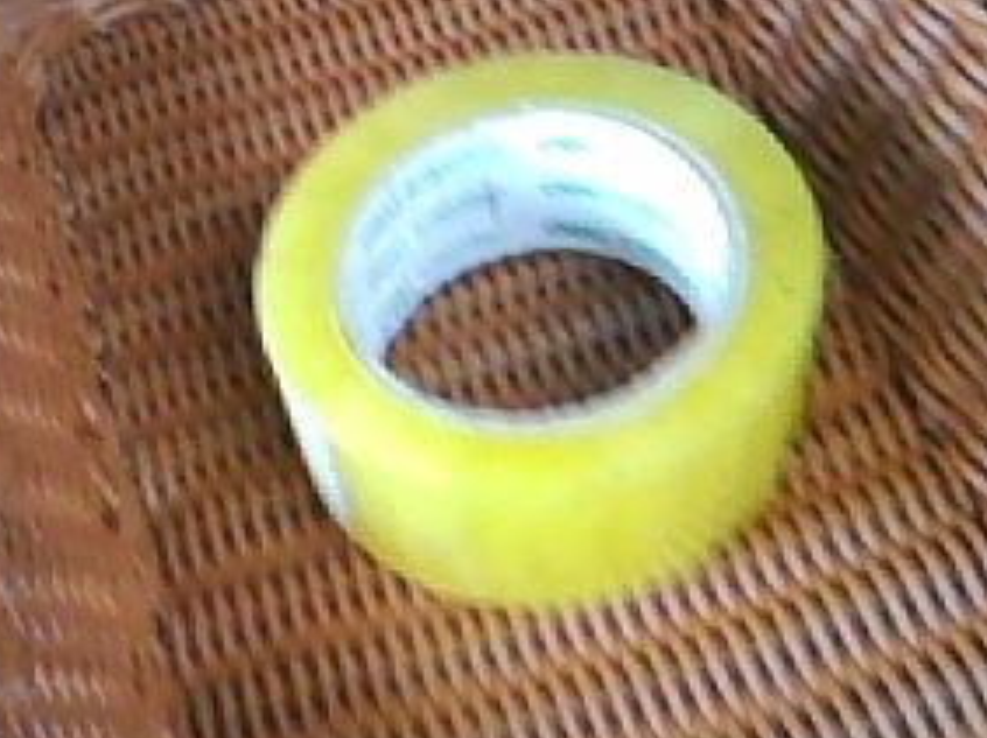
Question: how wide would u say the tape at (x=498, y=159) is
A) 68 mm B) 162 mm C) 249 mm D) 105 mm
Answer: D

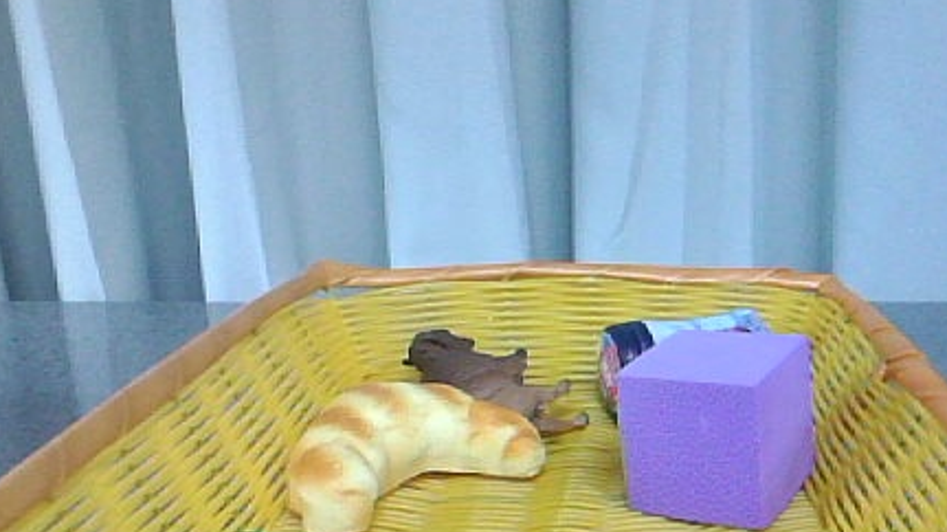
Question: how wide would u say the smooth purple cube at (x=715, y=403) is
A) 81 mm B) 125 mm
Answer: A

